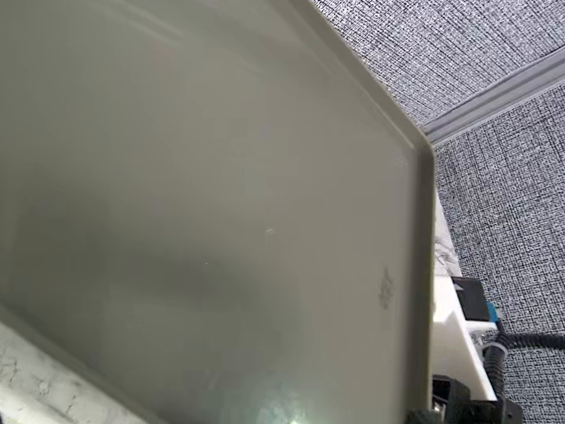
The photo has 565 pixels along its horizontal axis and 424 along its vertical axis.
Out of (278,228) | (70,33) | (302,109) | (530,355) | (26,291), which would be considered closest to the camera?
(26,291)

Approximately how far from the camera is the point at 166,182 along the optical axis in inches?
4.72

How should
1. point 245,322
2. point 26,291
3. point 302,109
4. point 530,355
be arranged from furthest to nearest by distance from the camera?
1. point 530,355
2. point 302,109
3. point 245,322
4. point 26,291

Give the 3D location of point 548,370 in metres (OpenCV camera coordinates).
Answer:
(0.387, 0.222, 0.733)

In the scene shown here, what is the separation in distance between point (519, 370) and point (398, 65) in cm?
49.4

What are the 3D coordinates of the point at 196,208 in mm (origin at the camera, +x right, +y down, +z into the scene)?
(-27, -1, 126)

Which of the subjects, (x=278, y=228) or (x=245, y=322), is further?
(x=278, y=228)

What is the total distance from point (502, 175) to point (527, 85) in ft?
0.485

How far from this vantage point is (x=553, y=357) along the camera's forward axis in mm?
734

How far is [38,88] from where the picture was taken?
3.77 inches

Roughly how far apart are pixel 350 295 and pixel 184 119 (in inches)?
3.61

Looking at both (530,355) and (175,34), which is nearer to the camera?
(175,34)

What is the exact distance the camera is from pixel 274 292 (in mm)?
142

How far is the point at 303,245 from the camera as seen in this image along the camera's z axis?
158mm

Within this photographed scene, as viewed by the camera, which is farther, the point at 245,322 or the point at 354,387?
the point at 354,387

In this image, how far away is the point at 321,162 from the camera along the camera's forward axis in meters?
0.182

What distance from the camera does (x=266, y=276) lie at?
14.0 centimetres

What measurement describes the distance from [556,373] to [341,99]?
69.2 cm

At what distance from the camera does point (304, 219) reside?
0.532 feet

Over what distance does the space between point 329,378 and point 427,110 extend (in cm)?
78.1

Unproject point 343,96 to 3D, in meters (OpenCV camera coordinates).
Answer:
(0.028, -0.054, 0.212)

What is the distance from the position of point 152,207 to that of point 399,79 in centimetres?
70.6

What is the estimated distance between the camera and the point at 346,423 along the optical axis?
0.153m
